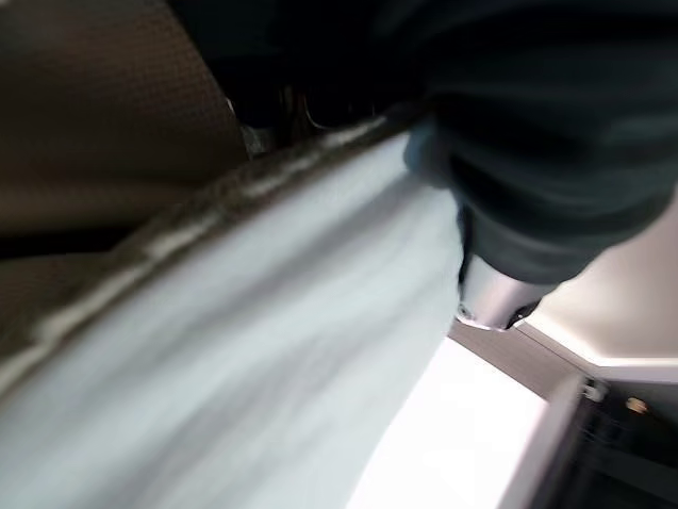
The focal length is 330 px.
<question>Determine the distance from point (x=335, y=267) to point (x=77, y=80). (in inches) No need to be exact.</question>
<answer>About 3in.</answer>
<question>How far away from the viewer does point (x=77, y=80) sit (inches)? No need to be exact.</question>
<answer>Looks like 3in.</answer>
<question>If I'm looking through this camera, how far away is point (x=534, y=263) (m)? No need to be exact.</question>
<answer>I'd estimate 0.08m.</answer>
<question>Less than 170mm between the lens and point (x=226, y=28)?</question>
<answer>yes</answer>
